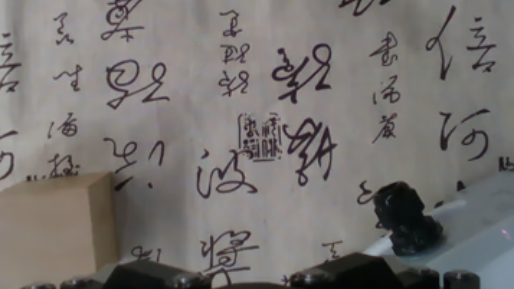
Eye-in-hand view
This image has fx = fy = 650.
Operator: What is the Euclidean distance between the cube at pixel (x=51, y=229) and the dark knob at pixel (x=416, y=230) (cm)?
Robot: 19.9 centimeters
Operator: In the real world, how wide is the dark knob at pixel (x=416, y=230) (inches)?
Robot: 0.9 inches
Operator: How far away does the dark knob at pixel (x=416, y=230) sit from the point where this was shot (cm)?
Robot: 34.3 centimeters
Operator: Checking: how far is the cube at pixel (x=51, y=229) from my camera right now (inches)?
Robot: 14.2 inches
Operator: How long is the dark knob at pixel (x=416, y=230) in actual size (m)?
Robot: 0.038 meters
